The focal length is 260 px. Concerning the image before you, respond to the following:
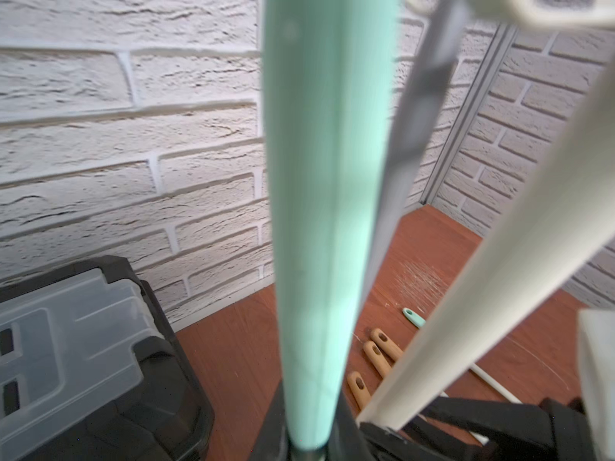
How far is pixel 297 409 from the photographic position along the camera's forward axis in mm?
57

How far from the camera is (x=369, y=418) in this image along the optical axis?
0.443 ft

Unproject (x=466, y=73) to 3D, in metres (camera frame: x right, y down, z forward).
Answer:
(0.344, -0.319, 0.566)

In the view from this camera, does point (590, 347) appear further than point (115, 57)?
No

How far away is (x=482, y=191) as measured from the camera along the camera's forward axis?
26.97 inches

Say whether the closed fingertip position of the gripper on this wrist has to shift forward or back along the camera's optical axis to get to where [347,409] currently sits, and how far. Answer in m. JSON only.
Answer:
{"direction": "back", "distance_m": 0.022}

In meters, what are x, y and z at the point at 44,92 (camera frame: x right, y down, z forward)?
(-0.207, -0.102, 0.208)

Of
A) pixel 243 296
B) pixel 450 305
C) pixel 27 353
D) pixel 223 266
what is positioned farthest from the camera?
pixel 243 296

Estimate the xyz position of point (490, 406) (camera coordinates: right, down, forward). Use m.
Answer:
(0.092, 0.083, 0.127)

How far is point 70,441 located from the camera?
16.2cm

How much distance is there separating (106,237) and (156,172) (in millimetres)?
91

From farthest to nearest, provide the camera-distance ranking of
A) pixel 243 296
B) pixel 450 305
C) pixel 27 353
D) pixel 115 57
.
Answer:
pixel 243 296 → pixel 115 57 → pixel 27 353 → pixel 450 305

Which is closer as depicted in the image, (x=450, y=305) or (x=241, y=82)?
(x=450, y=305)

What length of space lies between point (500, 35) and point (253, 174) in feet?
1.953

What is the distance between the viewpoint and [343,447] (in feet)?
0.196

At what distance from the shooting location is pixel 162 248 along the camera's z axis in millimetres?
344

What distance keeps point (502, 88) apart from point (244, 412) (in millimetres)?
785

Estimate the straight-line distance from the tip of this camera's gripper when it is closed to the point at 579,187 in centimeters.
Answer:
9.1

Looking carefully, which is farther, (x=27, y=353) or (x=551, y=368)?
(x=551, y=368)

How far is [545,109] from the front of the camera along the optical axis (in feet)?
1.789

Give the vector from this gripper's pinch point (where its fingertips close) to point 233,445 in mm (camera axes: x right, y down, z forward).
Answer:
(-92, 194, 218)

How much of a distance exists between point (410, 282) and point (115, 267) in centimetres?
50.1

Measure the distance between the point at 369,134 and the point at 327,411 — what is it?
5.6 centimetres

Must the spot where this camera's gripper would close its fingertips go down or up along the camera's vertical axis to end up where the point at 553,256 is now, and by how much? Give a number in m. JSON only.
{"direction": "up", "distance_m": 0.048}

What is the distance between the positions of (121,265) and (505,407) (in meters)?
0.326

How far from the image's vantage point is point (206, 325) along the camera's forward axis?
420 mm

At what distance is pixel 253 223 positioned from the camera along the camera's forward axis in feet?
1.383
